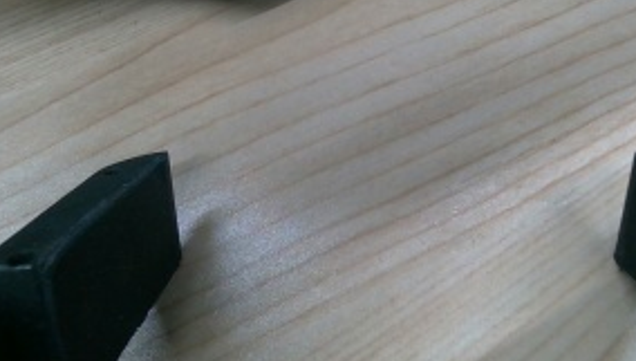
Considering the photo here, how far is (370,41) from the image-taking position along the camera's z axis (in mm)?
156

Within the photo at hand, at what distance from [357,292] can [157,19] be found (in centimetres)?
11.2

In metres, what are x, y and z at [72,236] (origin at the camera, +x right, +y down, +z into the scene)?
(-0.033, 0.007, 0.068)

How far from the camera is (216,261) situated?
12.8cm

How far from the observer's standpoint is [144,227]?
0.281ft

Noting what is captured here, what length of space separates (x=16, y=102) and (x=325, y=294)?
11.1 centimetres

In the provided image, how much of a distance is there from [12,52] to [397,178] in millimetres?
131

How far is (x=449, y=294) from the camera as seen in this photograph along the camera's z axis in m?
0.121

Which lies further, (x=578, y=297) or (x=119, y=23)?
(x=119, y=23)

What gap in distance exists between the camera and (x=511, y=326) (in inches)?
4.61

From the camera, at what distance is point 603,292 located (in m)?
0.119

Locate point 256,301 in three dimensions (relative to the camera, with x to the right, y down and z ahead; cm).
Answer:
(-1.5, 3.0, 12.3)

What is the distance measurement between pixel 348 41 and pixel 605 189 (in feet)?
0.291

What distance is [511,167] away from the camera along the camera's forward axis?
135mm

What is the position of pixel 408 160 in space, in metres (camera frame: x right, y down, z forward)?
(0.026, -0.006, 0.137)

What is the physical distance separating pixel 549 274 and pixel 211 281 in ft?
0.280

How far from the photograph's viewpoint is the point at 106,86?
153 millimetres

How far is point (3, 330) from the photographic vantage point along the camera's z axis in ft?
0.211

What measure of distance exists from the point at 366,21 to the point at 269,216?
0.244 feet

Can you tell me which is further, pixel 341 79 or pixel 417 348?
pixel 341 79
